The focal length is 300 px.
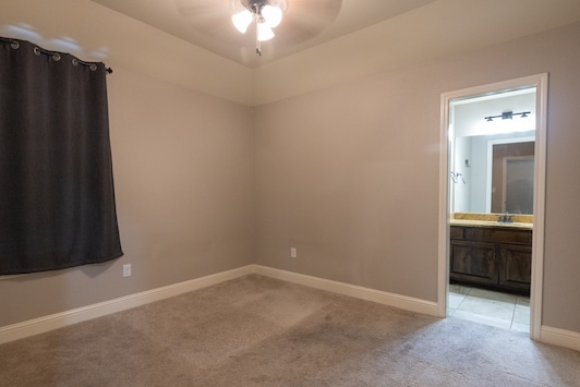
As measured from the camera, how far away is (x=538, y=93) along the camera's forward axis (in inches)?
96.5

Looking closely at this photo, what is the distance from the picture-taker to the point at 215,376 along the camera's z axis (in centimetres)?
183

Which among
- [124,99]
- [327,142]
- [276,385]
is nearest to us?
[276,385]

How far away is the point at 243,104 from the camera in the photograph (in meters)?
4.12

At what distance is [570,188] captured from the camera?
2318 millimetres

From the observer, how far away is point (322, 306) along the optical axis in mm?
3067

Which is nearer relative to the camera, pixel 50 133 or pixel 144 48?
pixel 50 133

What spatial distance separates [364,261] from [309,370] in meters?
1.58

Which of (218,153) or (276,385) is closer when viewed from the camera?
(276,385)

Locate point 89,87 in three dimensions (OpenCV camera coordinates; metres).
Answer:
(-1.75, -0.92, 2.57)

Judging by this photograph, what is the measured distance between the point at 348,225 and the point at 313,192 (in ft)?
1.94

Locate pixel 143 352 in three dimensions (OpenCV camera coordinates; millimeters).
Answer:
(-1073, 1163, 2082)

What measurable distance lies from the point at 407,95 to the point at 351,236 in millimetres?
1531

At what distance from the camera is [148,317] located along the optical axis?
268cm

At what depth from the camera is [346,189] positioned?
3423mm

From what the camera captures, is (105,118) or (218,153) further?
(218,153)

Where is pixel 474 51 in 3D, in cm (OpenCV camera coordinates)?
(154, -118, 269)

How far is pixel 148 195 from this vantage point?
3.06 meters

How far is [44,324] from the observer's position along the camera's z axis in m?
2.32

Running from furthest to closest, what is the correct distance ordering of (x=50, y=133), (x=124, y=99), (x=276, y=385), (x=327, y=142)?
(x=327, y=142) > (x=124, y=99) > (x=50, y=133) > (x=276, y=385)

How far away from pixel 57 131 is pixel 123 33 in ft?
3.55

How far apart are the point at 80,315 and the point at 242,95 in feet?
10.1

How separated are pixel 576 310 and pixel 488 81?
6.09 feet
